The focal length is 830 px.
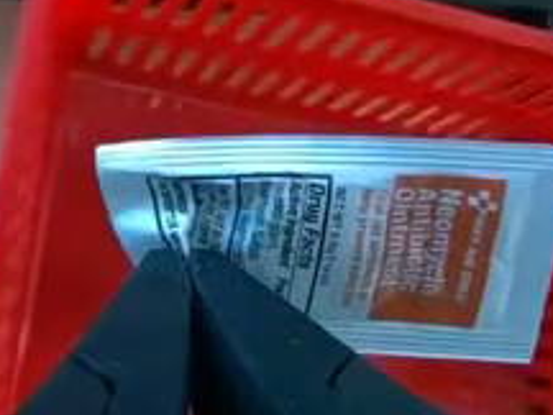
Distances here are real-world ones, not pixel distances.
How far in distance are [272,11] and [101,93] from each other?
0.162 feet

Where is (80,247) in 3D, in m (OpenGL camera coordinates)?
(-0.047, -0.010, -0.196)

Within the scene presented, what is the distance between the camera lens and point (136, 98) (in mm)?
205

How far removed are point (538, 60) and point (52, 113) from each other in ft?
0.367

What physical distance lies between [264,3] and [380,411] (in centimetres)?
12.4

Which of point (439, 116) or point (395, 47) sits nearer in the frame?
point (395, 47)

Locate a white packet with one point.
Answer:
(357, 247)

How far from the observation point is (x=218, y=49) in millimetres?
192

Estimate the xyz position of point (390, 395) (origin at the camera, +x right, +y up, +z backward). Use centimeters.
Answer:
(0.9, -1.5, -7.2)

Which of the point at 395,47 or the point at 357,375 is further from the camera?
the point at 395,47

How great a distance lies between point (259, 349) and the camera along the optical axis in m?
0.078

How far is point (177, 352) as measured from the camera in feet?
0.253

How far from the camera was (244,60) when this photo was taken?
0.197 metres

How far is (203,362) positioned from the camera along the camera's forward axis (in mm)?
88

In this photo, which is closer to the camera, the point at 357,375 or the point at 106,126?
the point at 357,375

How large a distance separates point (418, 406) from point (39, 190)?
0.445 ft

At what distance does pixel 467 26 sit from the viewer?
0.189 meters

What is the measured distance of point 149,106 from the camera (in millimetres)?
206
